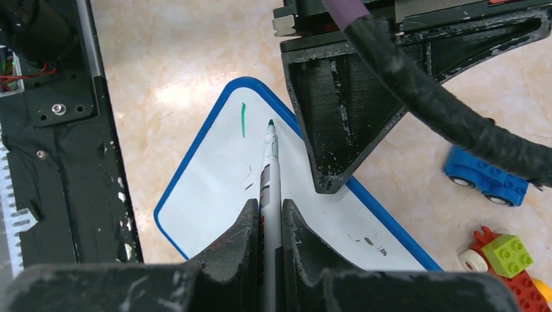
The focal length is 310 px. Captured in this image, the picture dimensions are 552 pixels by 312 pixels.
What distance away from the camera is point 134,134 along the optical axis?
35.9 cm

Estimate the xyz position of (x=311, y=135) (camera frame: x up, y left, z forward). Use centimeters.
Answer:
(1.1, -1.9, 15.9)

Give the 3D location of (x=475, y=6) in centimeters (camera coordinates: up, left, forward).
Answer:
(5.2, -6.9, 10.5)

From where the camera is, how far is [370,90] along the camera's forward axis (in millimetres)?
137

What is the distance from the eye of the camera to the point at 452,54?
0.379 feet

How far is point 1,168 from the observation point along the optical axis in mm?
343

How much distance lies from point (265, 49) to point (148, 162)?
0.636 feet

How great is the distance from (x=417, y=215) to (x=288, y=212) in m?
0.29

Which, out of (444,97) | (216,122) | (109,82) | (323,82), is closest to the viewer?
(444,97)

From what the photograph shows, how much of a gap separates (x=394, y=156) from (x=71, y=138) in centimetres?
37.7

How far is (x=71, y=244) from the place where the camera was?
331 mm

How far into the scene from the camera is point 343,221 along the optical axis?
0.617ft

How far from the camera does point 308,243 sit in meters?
0.09

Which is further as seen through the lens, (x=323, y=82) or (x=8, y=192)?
(x=8, y=192)

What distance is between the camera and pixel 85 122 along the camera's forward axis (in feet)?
1.17

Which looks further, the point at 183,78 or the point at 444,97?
the point at 183,78

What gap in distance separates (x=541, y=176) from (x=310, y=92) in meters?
0.10

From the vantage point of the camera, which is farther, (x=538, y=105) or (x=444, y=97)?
(x=538, y=105)

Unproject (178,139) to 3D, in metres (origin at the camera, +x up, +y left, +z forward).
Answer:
(0.019, 0.113, 0.360)

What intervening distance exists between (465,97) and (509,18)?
319 millimetres

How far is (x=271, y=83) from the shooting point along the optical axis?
37.3cm

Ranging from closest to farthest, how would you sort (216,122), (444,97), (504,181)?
(444,97) → (216,122) → (504,181)

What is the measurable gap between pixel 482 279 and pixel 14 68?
0.48 m
